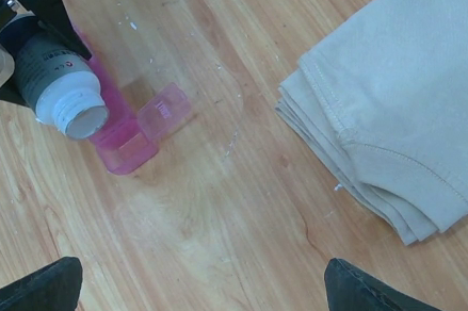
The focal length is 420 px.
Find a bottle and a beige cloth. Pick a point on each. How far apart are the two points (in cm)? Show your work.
Bottle: pixel (55, 82), depth ≈ 27.0 cm
Beige cloth: pixel (430, 98), depth ≈ 26.2 cm
Gap in the image plane ≈ 24.2 cm
Depth gap = 27.0 - 26.2 = 0.8 cm
Distance = √(gap in the image plane² + depth gap²) = √(24.2² + 0.8²) = 24.2 cm
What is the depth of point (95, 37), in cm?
35.8
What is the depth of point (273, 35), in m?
0.322
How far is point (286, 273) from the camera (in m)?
0.295
